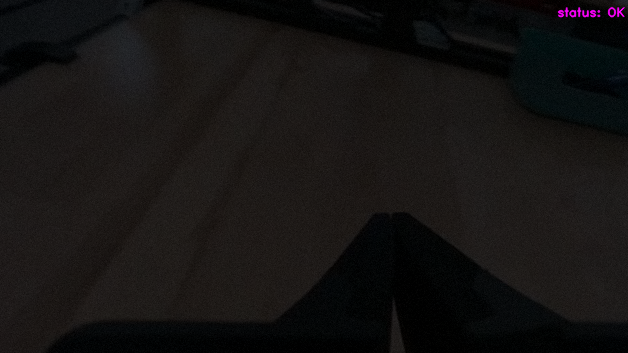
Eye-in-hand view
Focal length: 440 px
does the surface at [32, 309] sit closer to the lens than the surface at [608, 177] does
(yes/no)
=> yes
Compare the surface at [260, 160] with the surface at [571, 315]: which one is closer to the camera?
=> surface at [571, 315]
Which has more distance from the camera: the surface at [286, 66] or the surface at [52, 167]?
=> surface at [286, 66]
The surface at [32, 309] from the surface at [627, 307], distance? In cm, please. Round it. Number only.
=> 38
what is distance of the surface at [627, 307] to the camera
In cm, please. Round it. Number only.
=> 31
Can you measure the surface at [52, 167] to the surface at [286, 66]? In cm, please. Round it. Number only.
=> 30
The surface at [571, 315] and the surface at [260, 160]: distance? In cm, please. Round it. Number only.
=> 26
